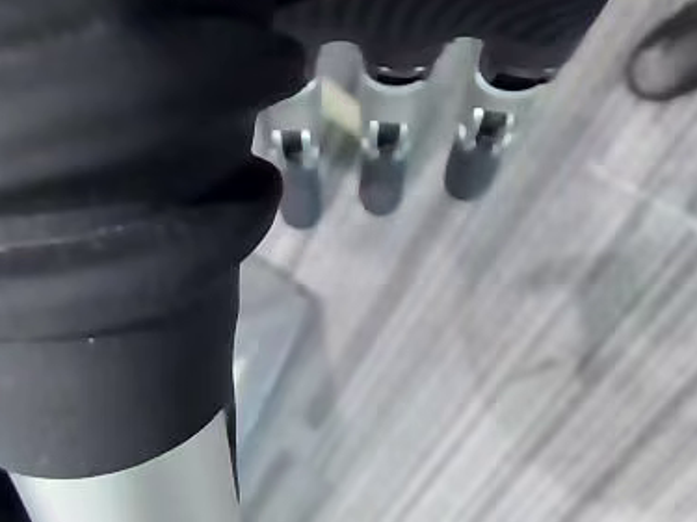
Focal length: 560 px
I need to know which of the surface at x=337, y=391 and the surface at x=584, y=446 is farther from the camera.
The surface at x=337, y=391 is further away.
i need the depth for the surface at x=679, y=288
The surface at x=679, y=288 sits about 54.3 cm away.
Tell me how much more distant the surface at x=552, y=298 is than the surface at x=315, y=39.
Estimated 50.7 cm.
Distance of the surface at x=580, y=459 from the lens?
That's 59.4 cm.
